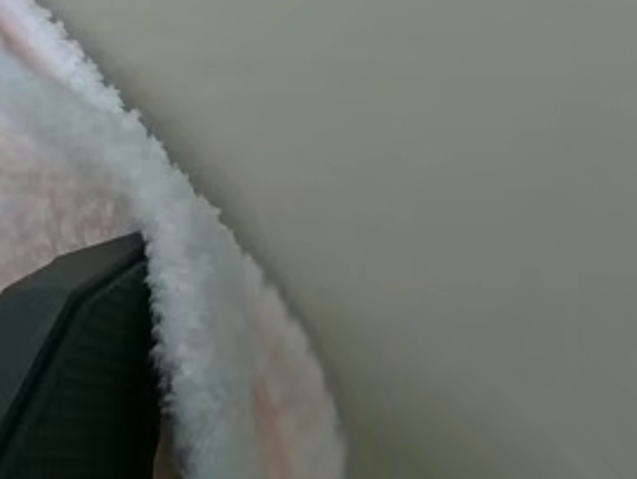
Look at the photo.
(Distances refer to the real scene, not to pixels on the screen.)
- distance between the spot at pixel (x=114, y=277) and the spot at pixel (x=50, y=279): 0.005 m
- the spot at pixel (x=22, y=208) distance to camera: 0.105 m
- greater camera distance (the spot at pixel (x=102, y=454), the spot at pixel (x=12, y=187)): the spot at pixel (x=12, y=187)
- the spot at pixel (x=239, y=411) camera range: 0.086 m
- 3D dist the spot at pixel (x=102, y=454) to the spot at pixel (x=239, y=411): 0.013 m
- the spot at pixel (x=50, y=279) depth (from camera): 0.079 m
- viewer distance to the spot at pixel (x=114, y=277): 0.080 m
